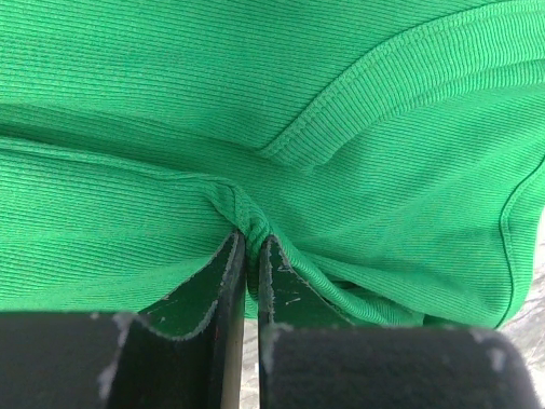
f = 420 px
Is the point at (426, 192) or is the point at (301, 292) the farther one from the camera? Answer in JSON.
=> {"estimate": "point at (426, 192)"}
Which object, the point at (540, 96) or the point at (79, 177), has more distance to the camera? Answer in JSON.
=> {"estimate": "point at (540, 96)"}
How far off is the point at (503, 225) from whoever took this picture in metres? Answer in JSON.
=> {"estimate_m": 0.237}
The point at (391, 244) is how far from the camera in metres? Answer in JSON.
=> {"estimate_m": 0.211}
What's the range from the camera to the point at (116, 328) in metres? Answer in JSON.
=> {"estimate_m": 0.038}
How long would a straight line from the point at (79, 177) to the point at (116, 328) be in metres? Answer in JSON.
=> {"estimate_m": 0.111}
